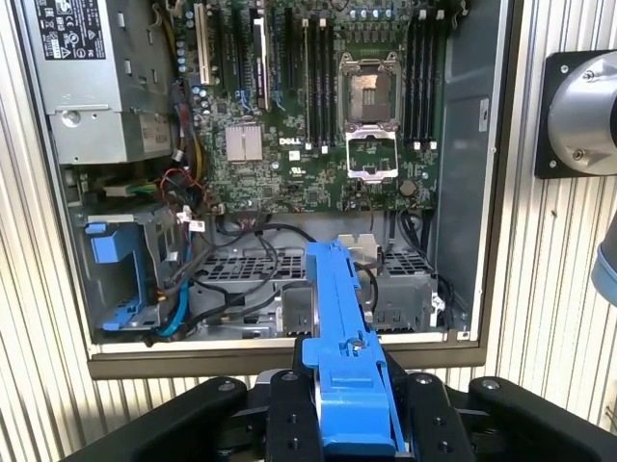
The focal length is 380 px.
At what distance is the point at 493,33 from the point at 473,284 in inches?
9.47

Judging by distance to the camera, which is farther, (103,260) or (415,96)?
(415,96)

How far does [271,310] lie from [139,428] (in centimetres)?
35.8

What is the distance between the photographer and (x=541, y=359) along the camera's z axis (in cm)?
61.2

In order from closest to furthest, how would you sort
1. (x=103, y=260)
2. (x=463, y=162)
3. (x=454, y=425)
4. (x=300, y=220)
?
(x=454, y=425)
(x=103, y=260)
(x=463, y=162)
(x=300, y=220)

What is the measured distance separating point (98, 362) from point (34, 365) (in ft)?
1.032

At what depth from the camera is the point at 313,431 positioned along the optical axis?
8.8 centimetres

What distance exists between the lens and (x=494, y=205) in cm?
36.9

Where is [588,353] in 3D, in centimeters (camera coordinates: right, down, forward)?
(45.5, 19.1, 61.2)

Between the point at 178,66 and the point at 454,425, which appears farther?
the point at 178,66

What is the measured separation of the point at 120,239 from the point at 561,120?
21.53 inches

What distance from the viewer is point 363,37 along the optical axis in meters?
0.448

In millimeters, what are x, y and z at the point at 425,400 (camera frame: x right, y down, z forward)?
(31, 44, 102)

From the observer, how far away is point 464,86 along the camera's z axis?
1.381 feet

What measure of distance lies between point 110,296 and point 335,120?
13.34 inches

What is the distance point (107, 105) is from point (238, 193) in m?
0.202

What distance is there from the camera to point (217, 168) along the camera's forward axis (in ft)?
1.625

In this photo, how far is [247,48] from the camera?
0.456m

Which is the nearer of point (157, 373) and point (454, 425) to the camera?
point (454, 425)

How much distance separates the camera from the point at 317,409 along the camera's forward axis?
0.104 metres

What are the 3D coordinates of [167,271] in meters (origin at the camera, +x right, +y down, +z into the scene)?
(-0.158, 0.040, 0.427)

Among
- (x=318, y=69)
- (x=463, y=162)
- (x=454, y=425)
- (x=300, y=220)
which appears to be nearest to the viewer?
(x=454, y=425)

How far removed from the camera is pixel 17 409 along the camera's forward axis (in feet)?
2.063
